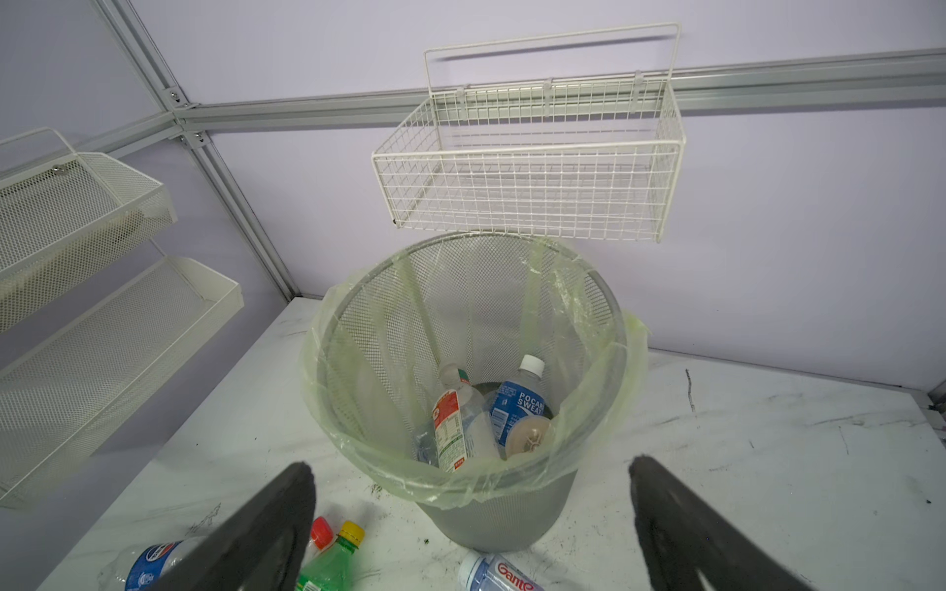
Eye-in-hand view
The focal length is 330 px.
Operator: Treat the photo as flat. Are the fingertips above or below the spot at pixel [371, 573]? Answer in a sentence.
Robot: The fingertips appear above the spot at pixel [371, 573] in the photo.
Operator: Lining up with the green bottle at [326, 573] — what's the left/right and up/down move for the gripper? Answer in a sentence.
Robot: The in-plane displacement between the gripper axis and the green bottle at [326, 573] amounts to 15.5 cm to the left and 34.6 cm down.
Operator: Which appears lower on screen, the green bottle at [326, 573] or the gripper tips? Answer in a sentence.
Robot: In the image, the green bottle at [326, 573] appears lower than the gripper tips.
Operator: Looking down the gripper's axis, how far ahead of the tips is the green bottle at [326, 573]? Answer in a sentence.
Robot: The approach-axis offset between the TCP and the green bottle at [326, 573] is 13.5 cm.
